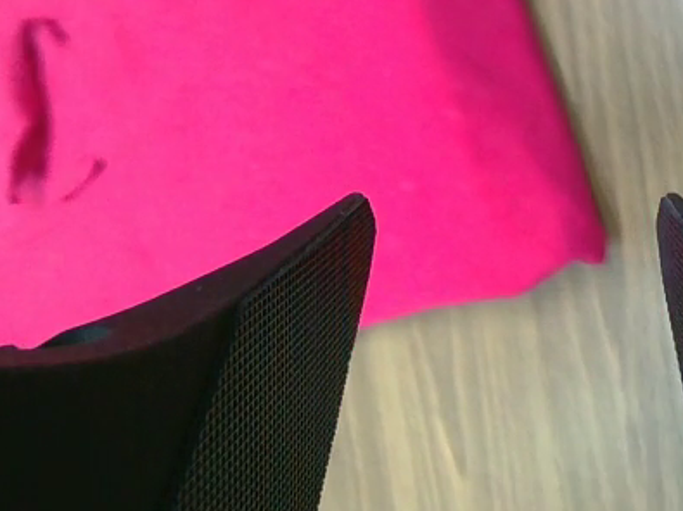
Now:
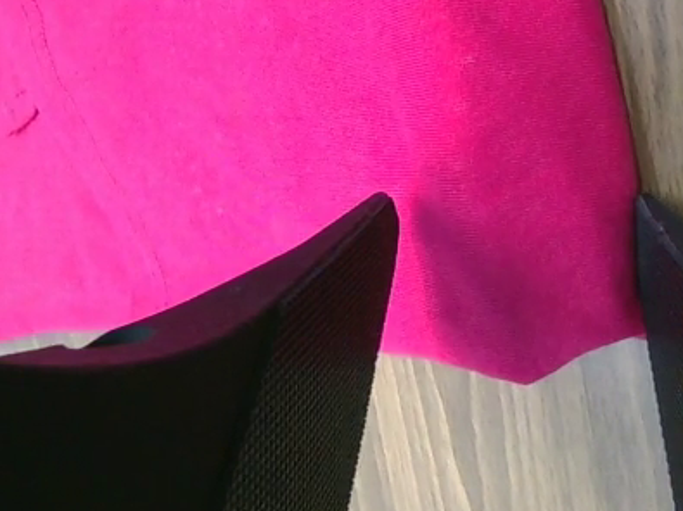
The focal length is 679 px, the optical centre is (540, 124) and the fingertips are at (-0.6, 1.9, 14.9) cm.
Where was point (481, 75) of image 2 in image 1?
[465, 94]
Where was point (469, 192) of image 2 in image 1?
[456, 174]
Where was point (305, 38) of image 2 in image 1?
[334, 87]
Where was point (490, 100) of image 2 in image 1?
[472, 110]
